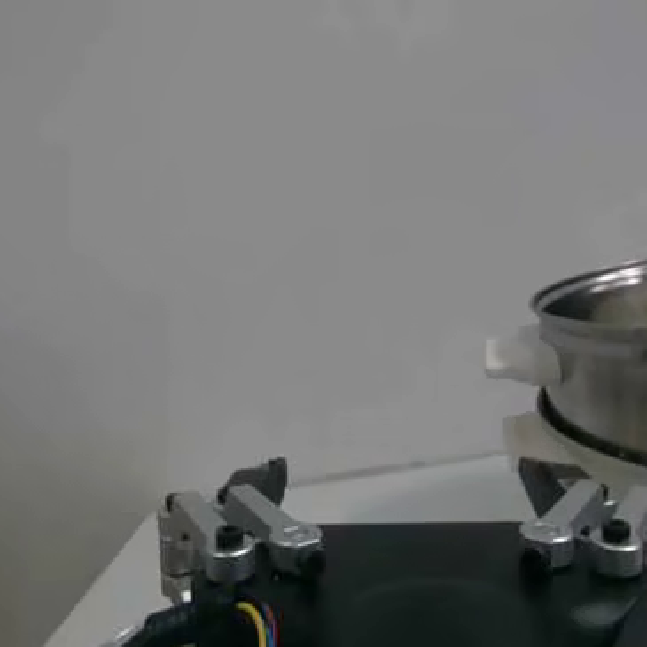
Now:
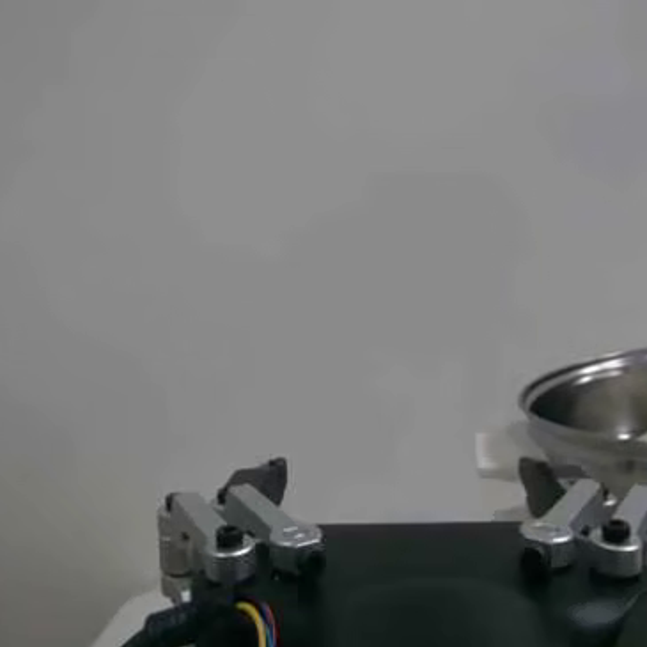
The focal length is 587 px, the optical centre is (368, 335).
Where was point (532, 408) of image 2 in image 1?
[546, 309]
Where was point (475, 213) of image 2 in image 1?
[492, 125]
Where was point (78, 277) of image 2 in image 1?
[88, 199]
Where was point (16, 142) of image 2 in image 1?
[18, 59]
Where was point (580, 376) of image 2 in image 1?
[596, 284]
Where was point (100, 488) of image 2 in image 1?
[120, 410]
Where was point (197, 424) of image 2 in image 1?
[212, 346]
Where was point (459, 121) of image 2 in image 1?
[476, 24]
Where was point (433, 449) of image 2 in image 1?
[448, 370]
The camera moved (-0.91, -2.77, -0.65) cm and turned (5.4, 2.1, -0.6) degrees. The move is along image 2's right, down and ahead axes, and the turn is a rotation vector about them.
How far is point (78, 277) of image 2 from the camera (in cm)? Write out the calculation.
Same point in image 1: (88, 199)
Lens distortion: small
Without the rotation = (88, 199) rotated by (-5.4, -2.1, 0.6) degrees = (67, 251)
Disparity in y = 251 - 277 = -26 px
Pixels from centre = 251 - 335 = -84 px
Depth = (focal length × move down - pixels from centre × move ahead) / disparity = (587 × (-2.77) - (-84) × (-0.65)) / (-26) = (-1625.99 - 54.6) / (-26) = -1680.59 / (-26) = 64.6 cm
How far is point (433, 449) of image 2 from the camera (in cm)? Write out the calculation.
Same point in image 1: (448, 370)
Lens distortion: small
Without the rotation = (448, 370) rotated by (-5.4, -2.1, 0.6) degrees = (426, 426)
Disparity in y = 426 - 449 = -23 px
Pixels from centre = 426 - 335 = 91 px
Depth = (focal length × move down - pixels from centre × move ahead) / disparity = (587 × (-2.77) - 91 × (-0.65)) / (-23) = (-1625.99 - (-59.15)) / (-23) = -1566.84 / (-23) = 68.1 cm
